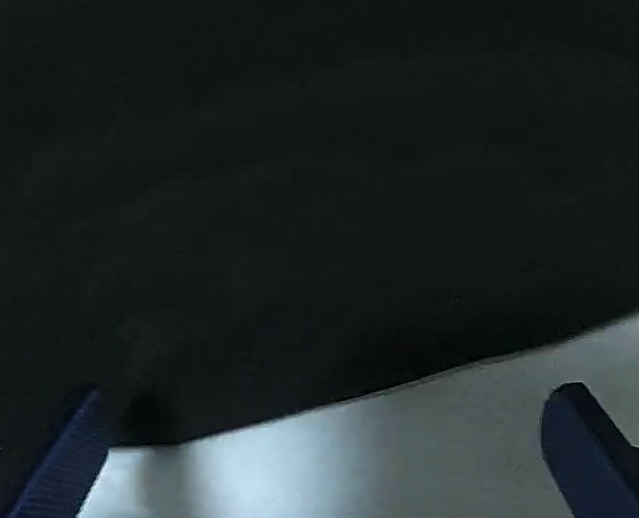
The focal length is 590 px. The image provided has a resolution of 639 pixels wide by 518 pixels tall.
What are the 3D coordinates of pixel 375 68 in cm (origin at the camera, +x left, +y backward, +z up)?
(-1.3, -13.5, 4.6)

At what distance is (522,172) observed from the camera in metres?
0.12

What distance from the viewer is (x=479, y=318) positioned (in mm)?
120

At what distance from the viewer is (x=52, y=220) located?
144 millimetres

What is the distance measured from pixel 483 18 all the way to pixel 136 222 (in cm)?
9.9

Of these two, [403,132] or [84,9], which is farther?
[84,9]

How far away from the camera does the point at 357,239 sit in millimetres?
128

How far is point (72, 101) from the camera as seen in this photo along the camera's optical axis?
151 mm

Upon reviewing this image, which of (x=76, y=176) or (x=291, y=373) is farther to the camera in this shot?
(x=76, y=176)

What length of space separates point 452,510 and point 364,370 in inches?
1.46

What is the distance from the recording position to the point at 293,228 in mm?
132

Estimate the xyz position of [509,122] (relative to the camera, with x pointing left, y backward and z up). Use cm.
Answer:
(-4.3, -12.6, 3.1)

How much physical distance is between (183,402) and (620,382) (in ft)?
0.32

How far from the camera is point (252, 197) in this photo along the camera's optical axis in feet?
0.44

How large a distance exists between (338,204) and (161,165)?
4.6 cm

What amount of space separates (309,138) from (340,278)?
0.03 metres

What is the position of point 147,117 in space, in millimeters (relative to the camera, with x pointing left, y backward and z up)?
(45, -145, 36)

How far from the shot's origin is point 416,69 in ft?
0.44

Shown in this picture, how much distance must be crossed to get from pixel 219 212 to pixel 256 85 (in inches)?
1.32

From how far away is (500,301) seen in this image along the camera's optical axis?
0.393ft
